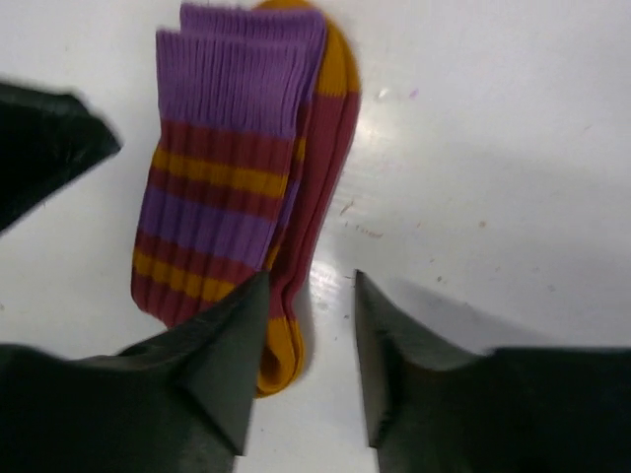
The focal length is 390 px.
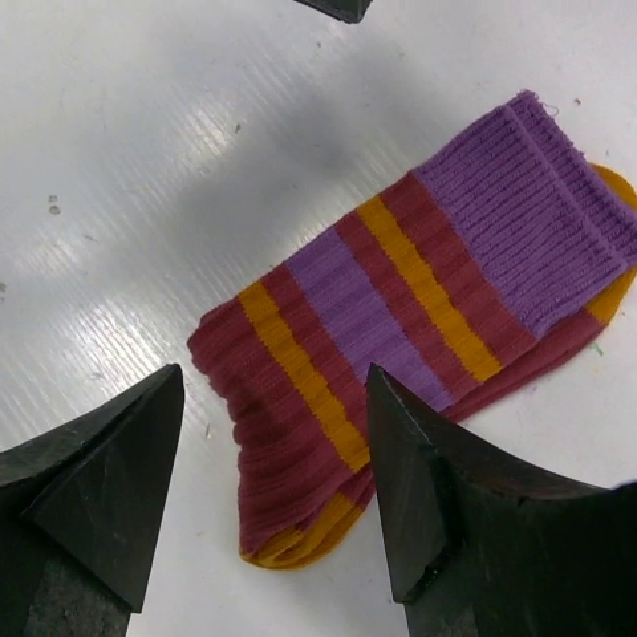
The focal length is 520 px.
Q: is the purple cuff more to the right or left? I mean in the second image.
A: right
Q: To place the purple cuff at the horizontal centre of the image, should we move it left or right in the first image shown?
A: right
